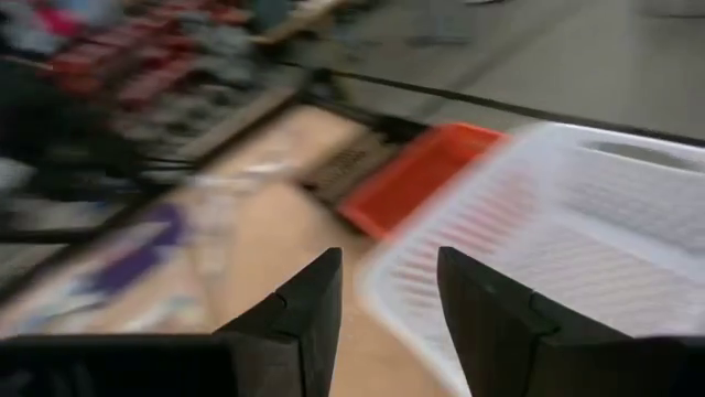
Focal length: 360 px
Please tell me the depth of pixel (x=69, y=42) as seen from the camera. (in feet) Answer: 6.2 ft
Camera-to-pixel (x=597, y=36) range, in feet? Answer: 7.1 ft
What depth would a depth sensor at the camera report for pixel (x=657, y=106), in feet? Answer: 5.1 ft
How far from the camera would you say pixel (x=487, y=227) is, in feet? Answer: 0.9 ft
